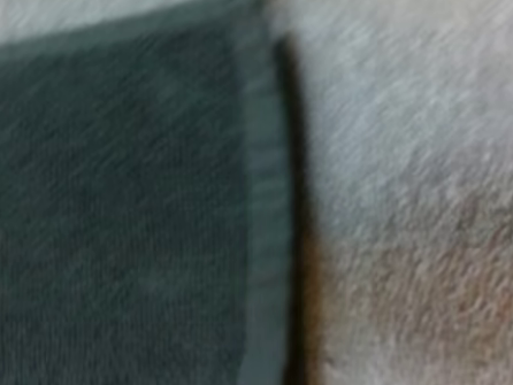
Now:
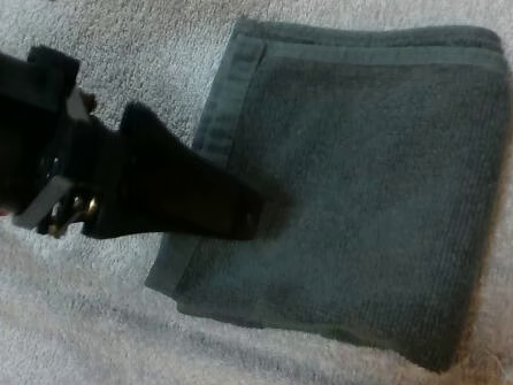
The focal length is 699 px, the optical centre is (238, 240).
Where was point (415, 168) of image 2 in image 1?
[207, 355]
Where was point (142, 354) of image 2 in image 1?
out of view
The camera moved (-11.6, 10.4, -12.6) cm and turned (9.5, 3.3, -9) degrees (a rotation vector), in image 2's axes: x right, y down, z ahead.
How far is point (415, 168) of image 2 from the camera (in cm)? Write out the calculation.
Match in image 1: (207, 355)
Lens distortion: small
Without the rotation = (207, 355) rotated by (-9.5, -3.3, 9) degrees = (137, 469)
Disparity in y = 469 − 168 = 301 px
Pixels from centre = 469 − 240 = 229 px
Depth = (focal length × move down − pixels from centre × move ahead) ÷ disparity = (699 × 10.4 − 229 × (-12.6)) ÷ 301 = (7269.6 − (-2885.4)) ÷ 301 = 10155 ÷ 301 = 33.7 cm
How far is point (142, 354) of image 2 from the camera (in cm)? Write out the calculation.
Match in image 1: out of view, so can't triangulate
Depth ≈ 37.0 cm
